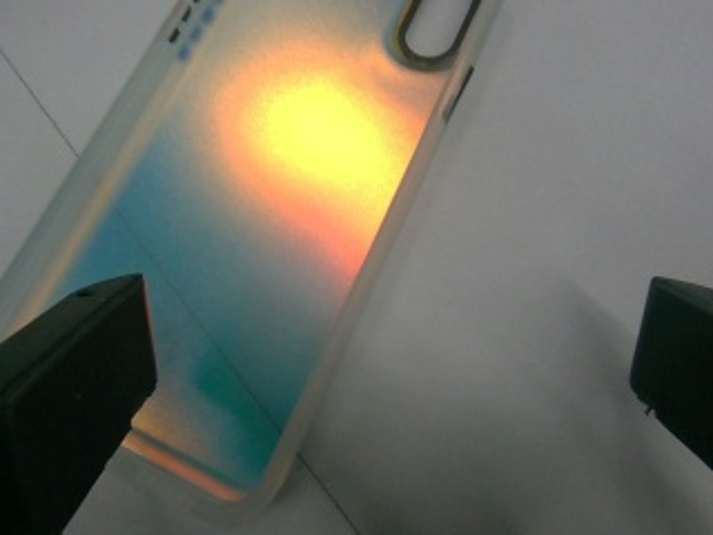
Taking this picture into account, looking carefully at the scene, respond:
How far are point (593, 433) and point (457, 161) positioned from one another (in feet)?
0.22

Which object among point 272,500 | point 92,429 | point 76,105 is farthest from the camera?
point 76,105

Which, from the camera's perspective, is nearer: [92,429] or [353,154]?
[92,429]

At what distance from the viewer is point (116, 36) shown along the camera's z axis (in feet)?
0.42

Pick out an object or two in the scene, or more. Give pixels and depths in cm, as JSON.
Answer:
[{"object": "phone case", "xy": [255, 235], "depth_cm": 11.3}]

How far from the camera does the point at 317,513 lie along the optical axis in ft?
0.32

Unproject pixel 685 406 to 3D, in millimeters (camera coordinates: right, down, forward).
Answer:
(52, 22, 78)

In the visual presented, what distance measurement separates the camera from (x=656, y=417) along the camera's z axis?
0.324 ft

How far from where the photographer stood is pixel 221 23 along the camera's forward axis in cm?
12.7

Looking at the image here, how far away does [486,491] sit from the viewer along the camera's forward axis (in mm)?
98

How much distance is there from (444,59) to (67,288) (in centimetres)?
10.7

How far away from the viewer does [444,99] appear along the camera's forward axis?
120 millimetres

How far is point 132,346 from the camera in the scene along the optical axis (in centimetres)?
8.0

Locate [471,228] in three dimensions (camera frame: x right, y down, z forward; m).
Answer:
(0.026, -0.009, 0.112)

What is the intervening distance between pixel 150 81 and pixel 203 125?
20mm

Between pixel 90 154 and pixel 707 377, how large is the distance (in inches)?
5.37

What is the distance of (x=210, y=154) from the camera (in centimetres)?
11.9
